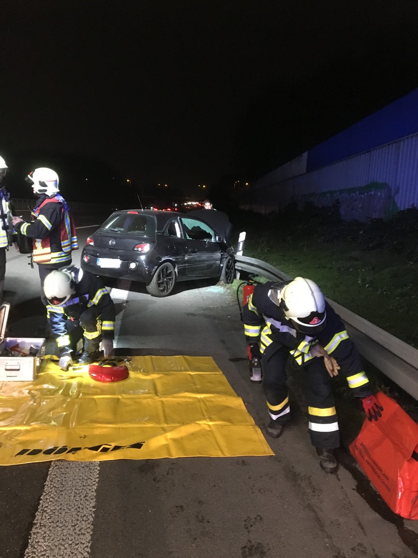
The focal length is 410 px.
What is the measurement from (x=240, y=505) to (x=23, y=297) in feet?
19.4

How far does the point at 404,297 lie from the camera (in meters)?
6.26

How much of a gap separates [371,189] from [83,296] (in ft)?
34.3

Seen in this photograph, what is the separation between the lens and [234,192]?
49062 mm

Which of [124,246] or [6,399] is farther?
[124,246]

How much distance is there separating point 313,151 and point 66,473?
18.5 m

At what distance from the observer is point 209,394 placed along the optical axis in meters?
3.97

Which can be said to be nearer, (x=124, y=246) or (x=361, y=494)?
(x=361, y=494)

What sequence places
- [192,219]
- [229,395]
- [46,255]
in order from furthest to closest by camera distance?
[192,219]
[46,255]
[229,395]

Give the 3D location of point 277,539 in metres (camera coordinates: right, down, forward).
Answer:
(0.39, 1.48, 2.32)

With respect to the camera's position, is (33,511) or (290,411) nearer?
(33,511)

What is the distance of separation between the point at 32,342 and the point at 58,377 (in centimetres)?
70

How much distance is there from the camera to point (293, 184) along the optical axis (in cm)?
2119

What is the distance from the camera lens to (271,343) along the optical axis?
3410 millimetres

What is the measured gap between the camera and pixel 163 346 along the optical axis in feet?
17.4

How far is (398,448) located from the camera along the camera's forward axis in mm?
2545

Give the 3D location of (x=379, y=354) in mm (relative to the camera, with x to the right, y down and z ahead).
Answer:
(1479, 652, 3549)

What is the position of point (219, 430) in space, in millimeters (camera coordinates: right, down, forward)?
(90, 1247, 3369)

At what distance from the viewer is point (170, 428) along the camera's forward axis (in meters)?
3.33

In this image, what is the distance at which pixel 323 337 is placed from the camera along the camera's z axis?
3.09 metres

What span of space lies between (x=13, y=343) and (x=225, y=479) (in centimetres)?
288

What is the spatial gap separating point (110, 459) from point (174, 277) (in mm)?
5309

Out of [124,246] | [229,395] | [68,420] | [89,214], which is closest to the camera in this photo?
[68,420]
